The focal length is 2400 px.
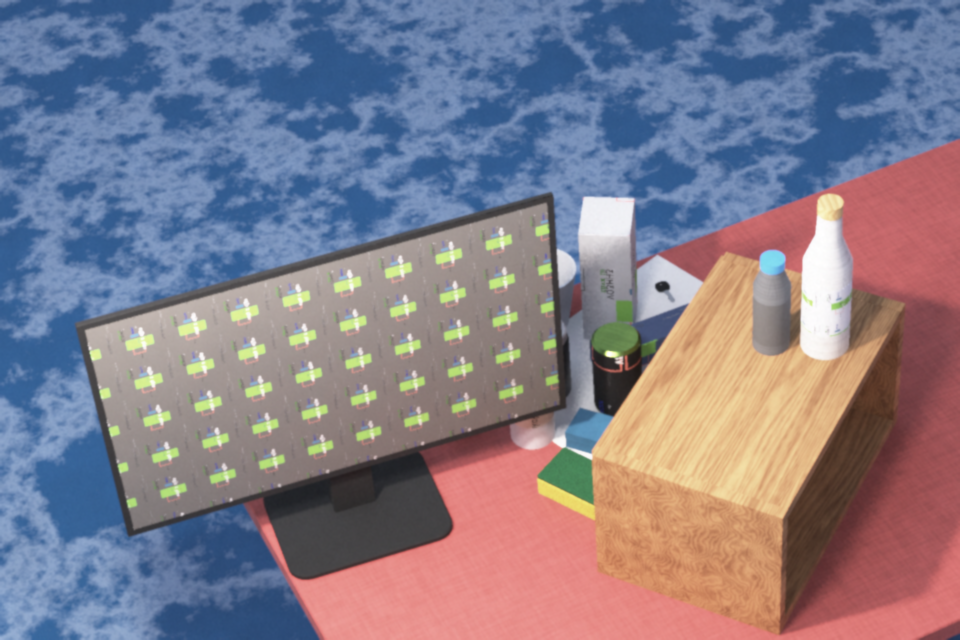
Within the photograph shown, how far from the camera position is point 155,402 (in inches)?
113.04

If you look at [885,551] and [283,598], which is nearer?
[885,551]

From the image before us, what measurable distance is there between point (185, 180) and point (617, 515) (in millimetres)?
1943

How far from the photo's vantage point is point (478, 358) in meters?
3.00

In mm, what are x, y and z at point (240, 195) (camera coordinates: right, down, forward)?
(-460, -239, 4607)

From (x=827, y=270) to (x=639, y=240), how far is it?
1.57 meters

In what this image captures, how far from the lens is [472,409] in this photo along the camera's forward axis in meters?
3.06

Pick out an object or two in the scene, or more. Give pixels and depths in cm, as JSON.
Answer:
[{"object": "bottle", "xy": [771, 306], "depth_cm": 292.5}, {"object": "box", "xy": [607, 262], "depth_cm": 323.0}]

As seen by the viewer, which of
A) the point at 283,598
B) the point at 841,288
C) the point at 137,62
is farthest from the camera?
the point at 137,62

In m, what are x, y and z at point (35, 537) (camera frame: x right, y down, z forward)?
(-0.740, 0.362, 3.990)

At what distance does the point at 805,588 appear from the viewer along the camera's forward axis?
117.35 inches

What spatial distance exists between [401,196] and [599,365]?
4.841 feet

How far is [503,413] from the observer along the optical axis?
3083mm

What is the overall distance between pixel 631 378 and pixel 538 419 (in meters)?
0.14

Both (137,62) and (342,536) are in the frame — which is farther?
(137,62)

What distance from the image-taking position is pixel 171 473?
2.96 meters

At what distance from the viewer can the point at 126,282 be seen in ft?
14.58

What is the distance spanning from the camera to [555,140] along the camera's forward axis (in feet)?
15.30
